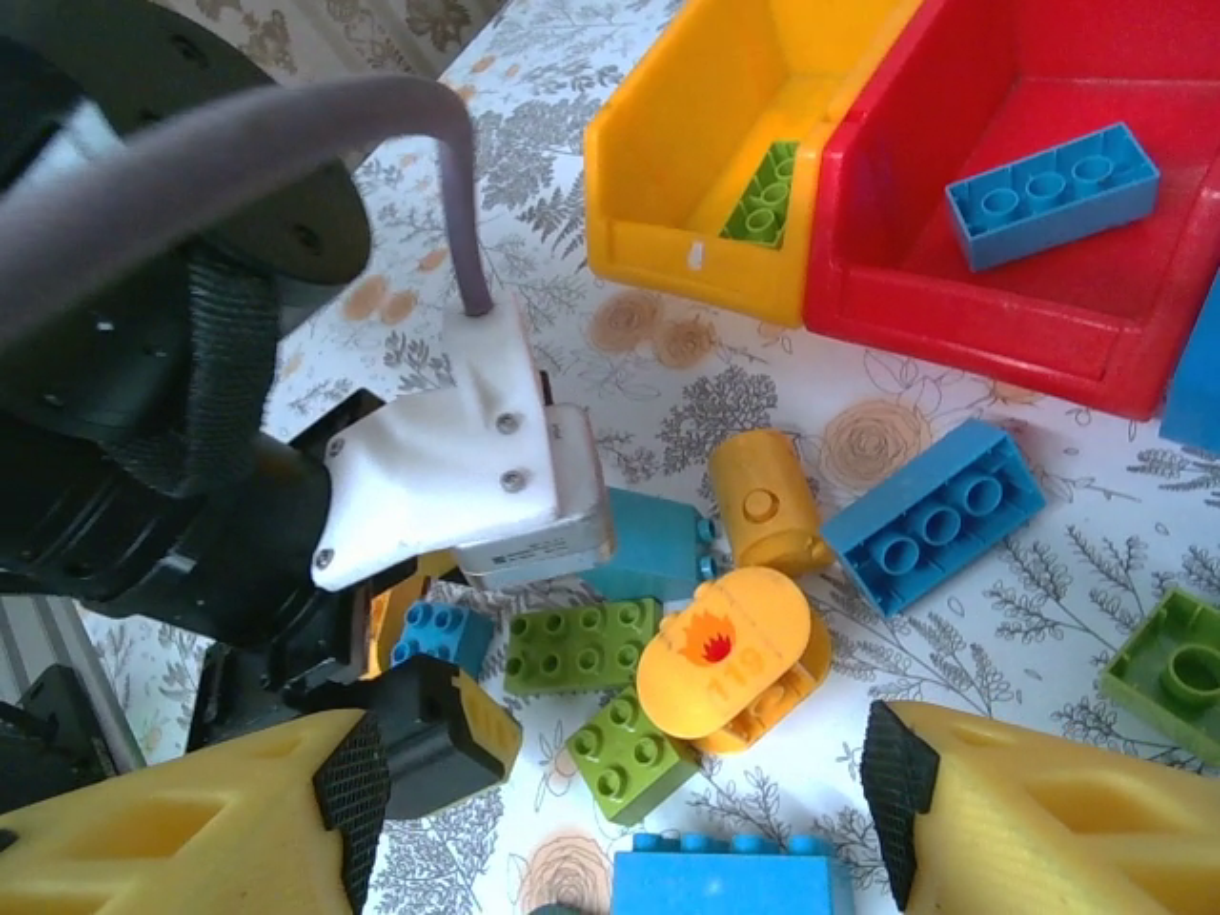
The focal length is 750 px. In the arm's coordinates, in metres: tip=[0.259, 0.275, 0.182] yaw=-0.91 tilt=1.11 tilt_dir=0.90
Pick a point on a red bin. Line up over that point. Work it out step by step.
Red bin: pixel (990, 336)
Where the gripper would land: (870, 871)
Gap right in the image ≈ 0.077 m
Gap up in the image ≈ 0.146 m
Image right, in the arm's axes = (cos(yaw), sin(yaw)) = (cos(-0.91), sin(-0.91)) = (0.614, -0.790)
Image up, in the arm's axes = (-sin(yaw), cos(yaw)) = (0.790, 0.614)
Move = gap right × image right + gap up × image up = 0.077 × (0.614, -0.790) + 0.146 × (0.790, 0.614) = (0.163, 0.029) m
Goal = tip + move = (0.259, 0.275) + (0.163, 0.029) = (0.422, 0.304) m
Length of the move = √(0.163² + 0.029²) = 0.166 m
Lined up before the move (within 0.02 m)? 0.166 ≥ 0.02, so no
